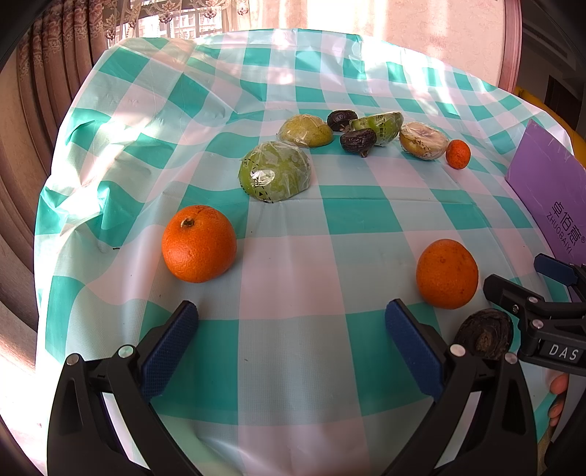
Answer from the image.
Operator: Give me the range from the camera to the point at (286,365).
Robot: Approx. 9.6 centimeters.
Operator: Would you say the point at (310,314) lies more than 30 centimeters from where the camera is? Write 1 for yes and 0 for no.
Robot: 0
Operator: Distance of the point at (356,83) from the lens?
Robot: Approx. 40.4 centimeters.
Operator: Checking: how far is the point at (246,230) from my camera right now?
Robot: Approx. 15.2 centimeters.
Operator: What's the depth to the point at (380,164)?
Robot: Approx. 21.3 centimeters.
